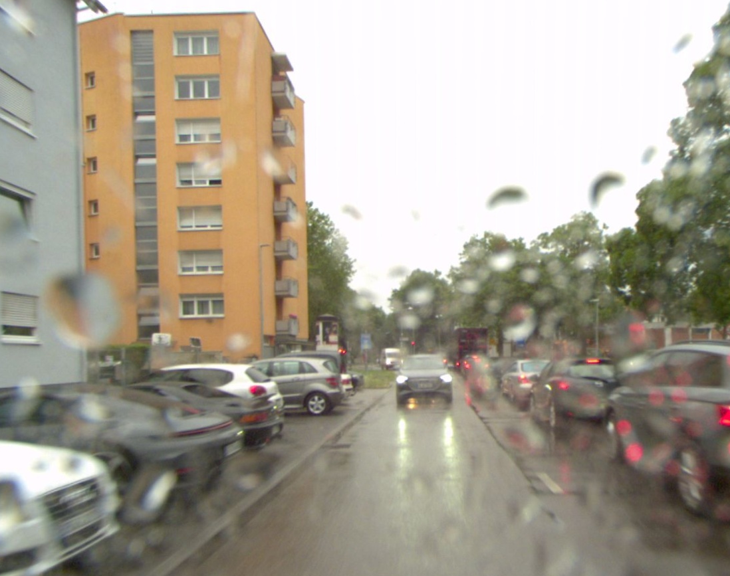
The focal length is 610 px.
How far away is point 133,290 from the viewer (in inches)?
1580

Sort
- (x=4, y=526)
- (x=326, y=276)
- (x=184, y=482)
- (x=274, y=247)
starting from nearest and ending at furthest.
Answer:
(x=4, y=526) → (x=184, y=482) → (x=274, y=247) → (x=326, y=276)

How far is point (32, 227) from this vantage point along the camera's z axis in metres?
17.3

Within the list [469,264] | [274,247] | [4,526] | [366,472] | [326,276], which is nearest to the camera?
[4,526]

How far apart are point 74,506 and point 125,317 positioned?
124 ft

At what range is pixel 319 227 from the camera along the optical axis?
63892 mm

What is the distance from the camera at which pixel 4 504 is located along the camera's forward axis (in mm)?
4088

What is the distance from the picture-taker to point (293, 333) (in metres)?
42.7

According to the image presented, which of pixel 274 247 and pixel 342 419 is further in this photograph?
pixel 274 247

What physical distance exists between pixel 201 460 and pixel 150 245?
38609 mm

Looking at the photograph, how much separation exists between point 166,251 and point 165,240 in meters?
0.66

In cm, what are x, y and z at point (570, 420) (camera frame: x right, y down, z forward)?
(402, 256, 1122)

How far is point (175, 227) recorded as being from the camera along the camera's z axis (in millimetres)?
40277

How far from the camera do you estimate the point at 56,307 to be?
17.9 meters

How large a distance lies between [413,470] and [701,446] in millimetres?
4482

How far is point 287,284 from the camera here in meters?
42.9

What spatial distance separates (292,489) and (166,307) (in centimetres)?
3399

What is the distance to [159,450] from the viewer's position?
6.22m

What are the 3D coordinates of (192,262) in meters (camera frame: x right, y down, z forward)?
(-10.68, -1.44, 40.21)

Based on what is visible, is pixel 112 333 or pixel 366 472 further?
pixel 112 333

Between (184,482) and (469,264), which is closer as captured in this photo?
(184,482)

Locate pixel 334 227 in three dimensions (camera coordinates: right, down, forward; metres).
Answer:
(-2.90, -6.38, 68.34)

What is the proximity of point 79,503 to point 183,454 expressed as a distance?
182 centimetres
